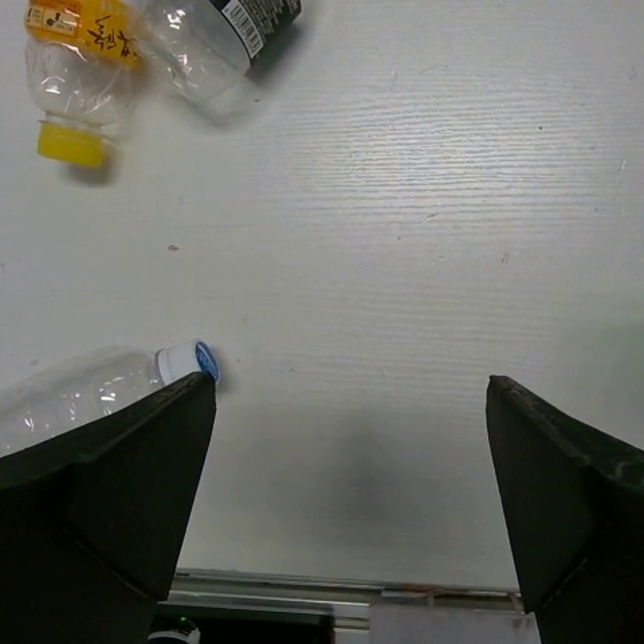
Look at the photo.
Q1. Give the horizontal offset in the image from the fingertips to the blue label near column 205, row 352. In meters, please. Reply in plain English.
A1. Measured sideways from the fingers, the position of the blue label near column 205, row 352 is 0.086 m left.

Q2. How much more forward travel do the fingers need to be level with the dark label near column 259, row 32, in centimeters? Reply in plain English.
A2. The gripper's remaining advance to be level with the dark label near column 259, row 32 is 20.4 cm.

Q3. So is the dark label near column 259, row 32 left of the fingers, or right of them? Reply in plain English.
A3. The dark label near column 259, row 32 lies to the gripper's left.

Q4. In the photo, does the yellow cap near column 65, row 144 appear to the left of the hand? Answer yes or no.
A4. Yes

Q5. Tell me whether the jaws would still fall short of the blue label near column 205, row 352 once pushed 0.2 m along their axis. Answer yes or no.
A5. No

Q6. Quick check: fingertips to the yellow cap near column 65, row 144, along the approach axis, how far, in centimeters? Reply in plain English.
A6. To be level with the yellow cap near column 65, row 144, the gripper must still advance 17.7 cm.

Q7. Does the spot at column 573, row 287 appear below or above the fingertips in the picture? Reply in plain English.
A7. In the picture, the spot at column 573, row 287 is above the fingertips.

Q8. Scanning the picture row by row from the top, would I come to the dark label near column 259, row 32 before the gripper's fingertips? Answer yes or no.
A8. Yes.

